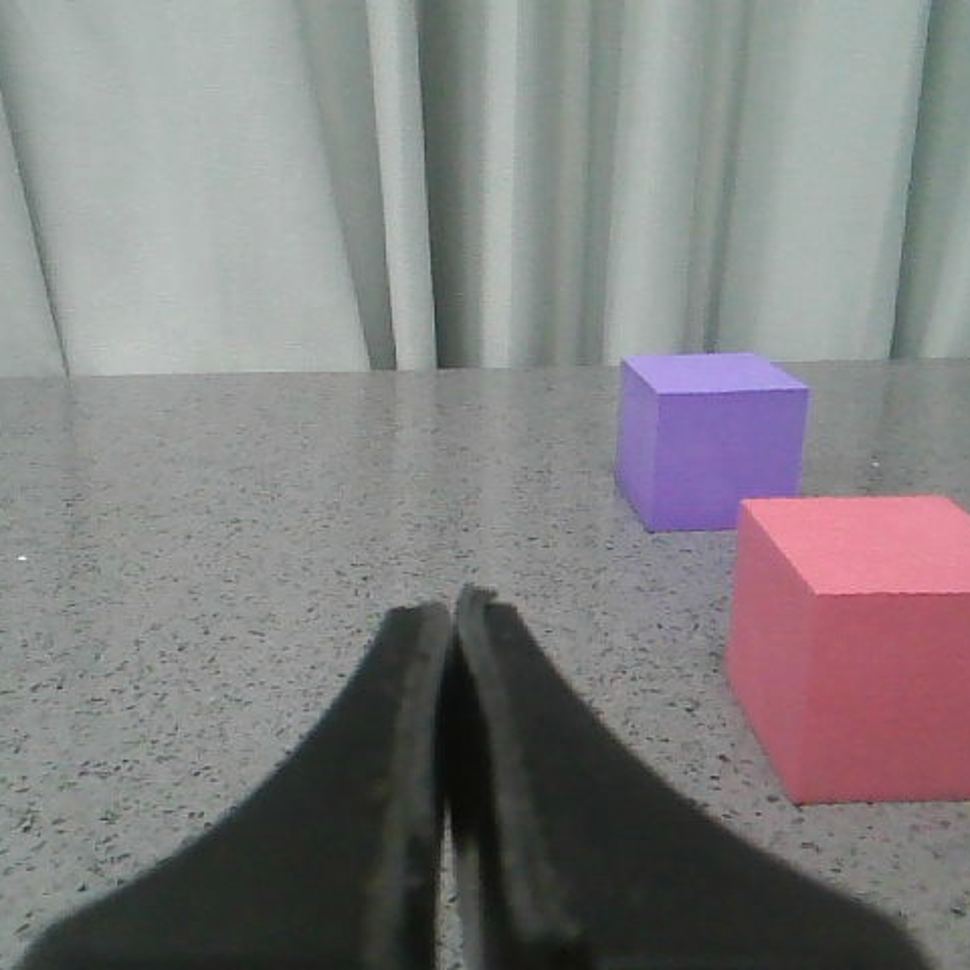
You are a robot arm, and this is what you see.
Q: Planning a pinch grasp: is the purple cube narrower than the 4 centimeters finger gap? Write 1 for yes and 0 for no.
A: 0
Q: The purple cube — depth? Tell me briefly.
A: I'd estimate 39.2 centimeters.
